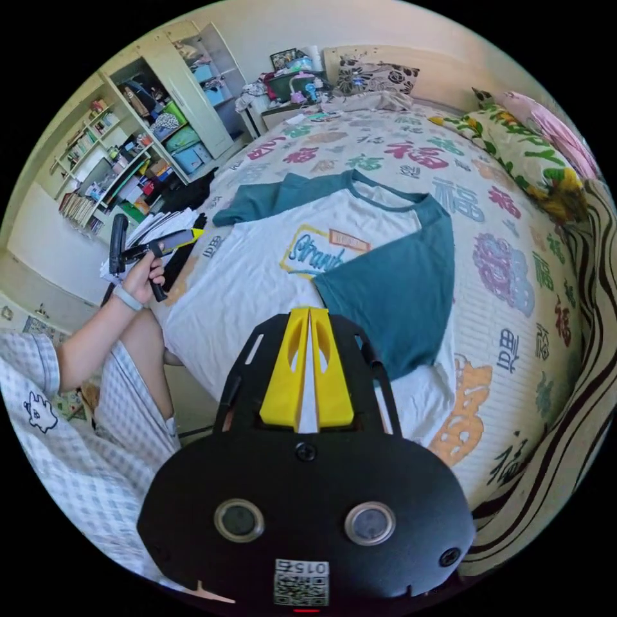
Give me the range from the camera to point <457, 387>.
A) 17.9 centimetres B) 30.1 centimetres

A)

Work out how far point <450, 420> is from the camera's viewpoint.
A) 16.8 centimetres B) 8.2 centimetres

A)

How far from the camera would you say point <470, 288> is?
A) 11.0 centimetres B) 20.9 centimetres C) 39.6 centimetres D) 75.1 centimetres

B)

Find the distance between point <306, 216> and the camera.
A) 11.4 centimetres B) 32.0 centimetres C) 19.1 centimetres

B)

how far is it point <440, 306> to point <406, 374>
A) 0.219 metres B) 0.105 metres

B)

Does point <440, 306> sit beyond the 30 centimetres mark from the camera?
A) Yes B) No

B)

